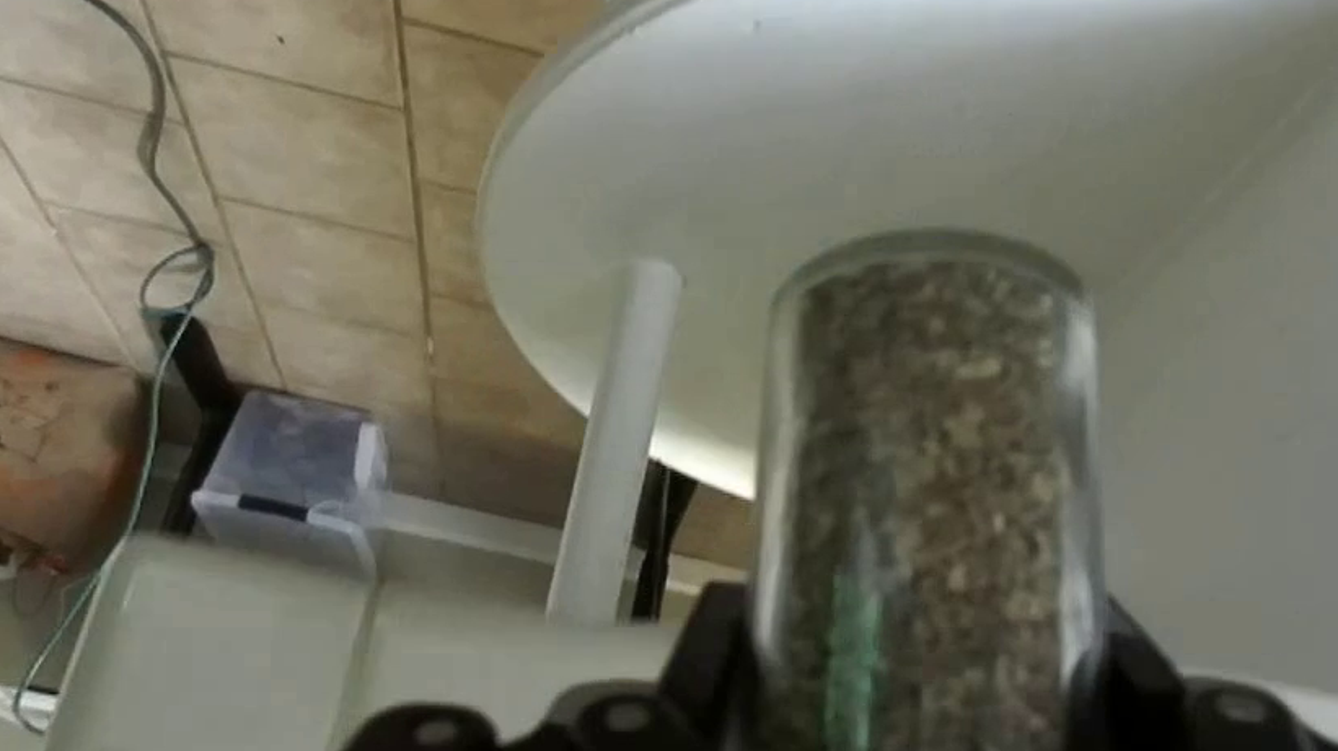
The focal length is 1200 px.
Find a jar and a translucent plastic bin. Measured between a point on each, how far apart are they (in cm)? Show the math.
Jar: pixel (926, 585), depth ≈ 13.4 cm
Translucent plastic bin: pixel (295, 483), depth ≈ 242.9 cm
Offset across the image ≈ 80.0 cm
Depth offset = 242.9 − 13.4 = 229.5 cm
Total distance = √(offset across the image² + depth offset²) = √(80.0² + 229.5²) = 243.0 cm
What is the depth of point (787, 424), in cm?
15.4
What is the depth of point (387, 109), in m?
1.562
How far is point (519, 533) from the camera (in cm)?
303.5
